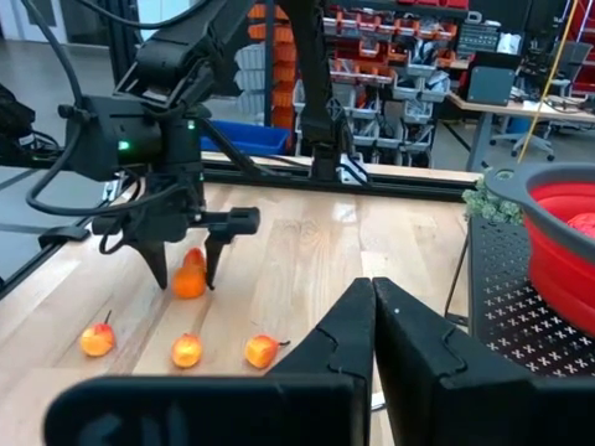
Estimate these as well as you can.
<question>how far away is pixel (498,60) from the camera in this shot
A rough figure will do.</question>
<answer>Approx. 205 cm</answer>
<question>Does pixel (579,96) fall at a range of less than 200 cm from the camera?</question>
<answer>No</answer>
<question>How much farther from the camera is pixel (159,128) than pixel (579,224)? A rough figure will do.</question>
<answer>Approx. 12 cm</answer>
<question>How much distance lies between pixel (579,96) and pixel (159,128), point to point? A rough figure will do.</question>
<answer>Approx. 328 cm</answer>
